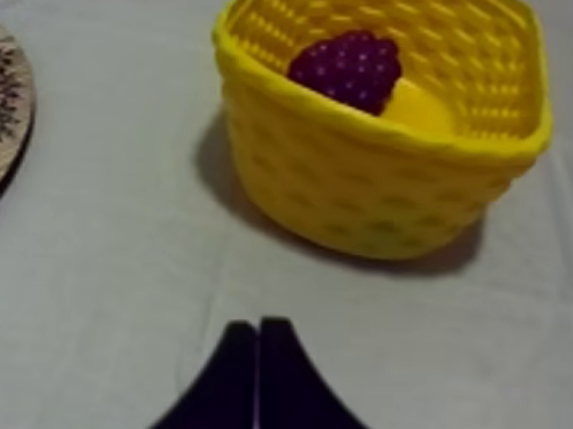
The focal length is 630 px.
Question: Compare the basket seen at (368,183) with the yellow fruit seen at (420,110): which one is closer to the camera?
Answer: the basket

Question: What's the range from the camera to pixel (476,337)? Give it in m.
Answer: 0.32 meters

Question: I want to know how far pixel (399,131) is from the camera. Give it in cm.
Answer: 27 centimeters

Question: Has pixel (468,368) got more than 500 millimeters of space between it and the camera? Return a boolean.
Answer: false

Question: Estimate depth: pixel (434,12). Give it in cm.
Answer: 43 centimeters

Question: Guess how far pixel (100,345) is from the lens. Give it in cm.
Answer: 28 centimeters

